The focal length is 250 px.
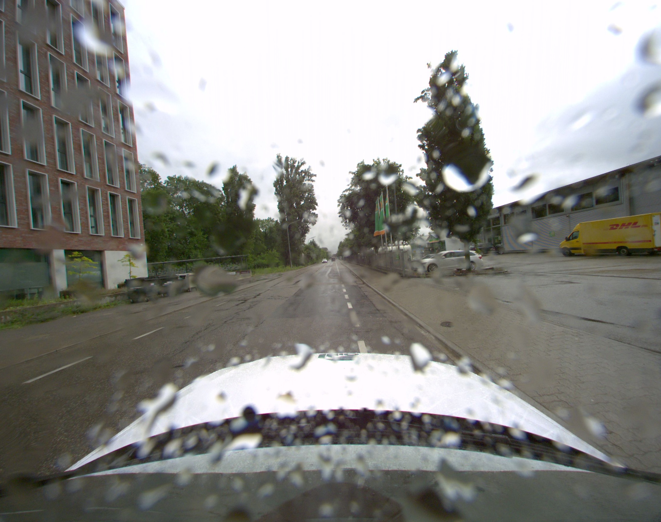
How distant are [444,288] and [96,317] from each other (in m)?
13.5

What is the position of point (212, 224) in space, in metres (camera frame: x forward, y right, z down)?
(60.45, -30.08, -8.33)

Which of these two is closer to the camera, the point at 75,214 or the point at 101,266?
the point at 75,214

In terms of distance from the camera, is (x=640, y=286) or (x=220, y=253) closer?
(x=640, y=286)

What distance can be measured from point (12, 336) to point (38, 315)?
3.08m

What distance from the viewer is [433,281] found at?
12427 mm

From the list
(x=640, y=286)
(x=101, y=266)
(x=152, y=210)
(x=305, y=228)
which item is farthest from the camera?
(x=305, y=228)

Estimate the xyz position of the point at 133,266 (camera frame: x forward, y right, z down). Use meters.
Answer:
(15.65, -12.77, 0.43)

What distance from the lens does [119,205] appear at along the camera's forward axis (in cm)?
1702

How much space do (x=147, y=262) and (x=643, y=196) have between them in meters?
39.3

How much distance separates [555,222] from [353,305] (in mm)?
31673

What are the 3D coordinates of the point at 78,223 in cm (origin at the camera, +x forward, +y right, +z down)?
(1431, -1485, -205)

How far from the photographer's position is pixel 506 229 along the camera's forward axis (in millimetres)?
35505

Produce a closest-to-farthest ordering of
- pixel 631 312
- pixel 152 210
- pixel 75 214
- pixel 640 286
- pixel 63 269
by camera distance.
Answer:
pixel 631 312 < pixel 640 286 < pixel 63 269 < pixel 75 214 < pixel 152 210

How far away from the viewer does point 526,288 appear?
8.24 metres

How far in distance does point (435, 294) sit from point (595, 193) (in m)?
26.7

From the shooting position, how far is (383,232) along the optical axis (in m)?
22.9

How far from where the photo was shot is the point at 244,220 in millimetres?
64058

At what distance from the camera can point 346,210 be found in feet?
90.7

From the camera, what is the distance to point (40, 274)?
41.4 feet

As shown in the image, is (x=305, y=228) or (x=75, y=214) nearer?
(x=75, y=214)

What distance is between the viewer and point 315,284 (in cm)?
1504

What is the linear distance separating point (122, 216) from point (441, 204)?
69.0 feet
